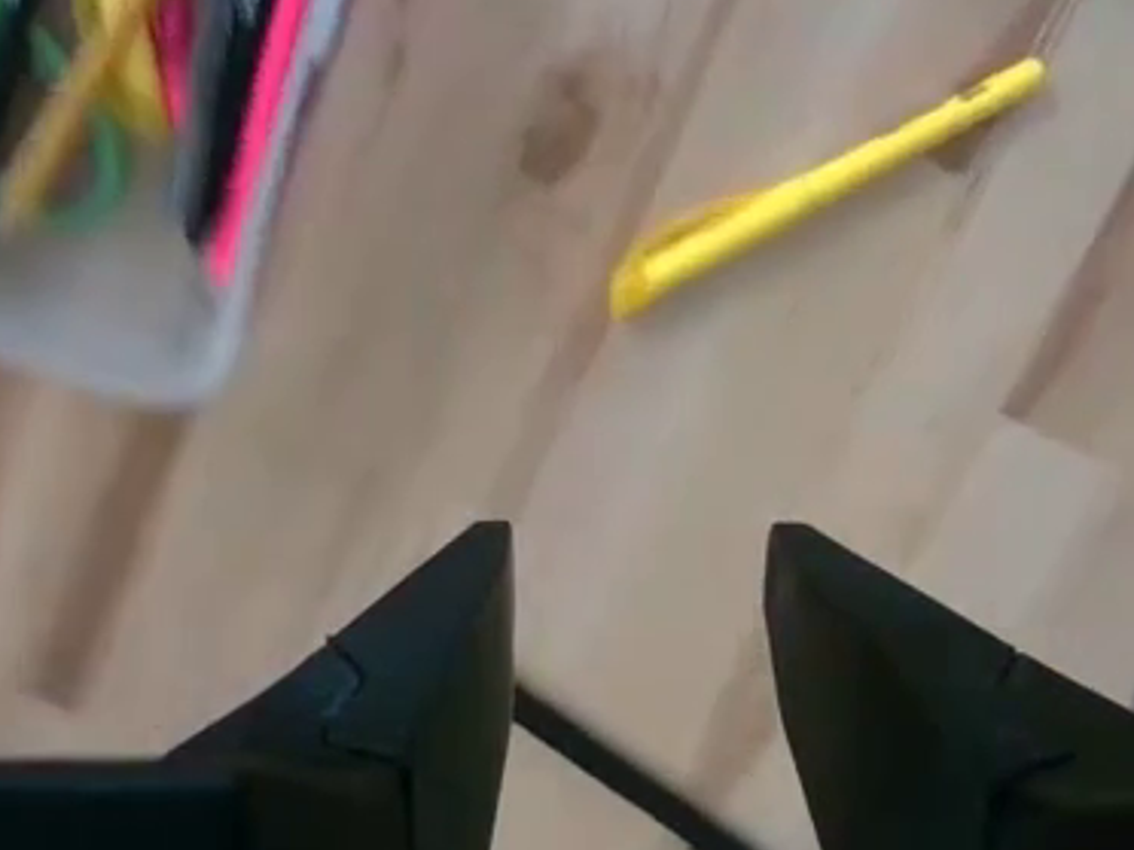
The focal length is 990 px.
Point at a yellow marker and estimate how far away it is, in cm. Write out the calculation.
Location: (730, 226)
Edge pixels: (611, 290), (1036, 58)
Size in the image = √((1036 − 611)² + (290 − 58)²) = 484 px
True size ≈ 13.5 cm
Distance from the camera = focal length × true size ÷ size in the image = 990 × 13.5 ÷ 484 = 27.6 cm
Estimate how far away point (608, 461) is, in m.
0.297
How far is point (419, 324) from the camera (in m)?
0.285
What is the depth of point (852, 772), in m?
0.083
